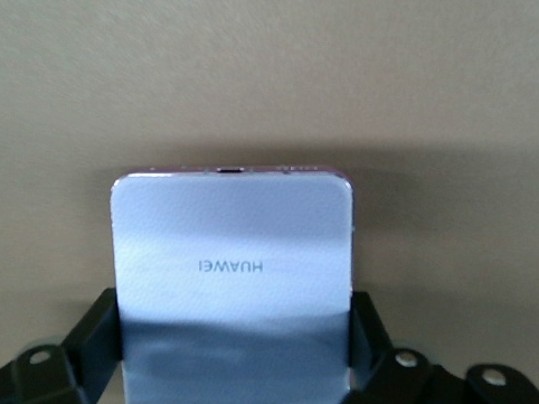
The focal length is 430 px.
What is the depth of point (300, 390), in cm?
13.7
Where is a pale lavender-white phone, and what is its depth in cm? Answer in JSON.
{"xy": [233, 256], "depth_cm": 13.3}
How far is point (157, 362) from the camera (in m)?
0.137
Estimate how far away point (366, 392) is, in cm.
9.2
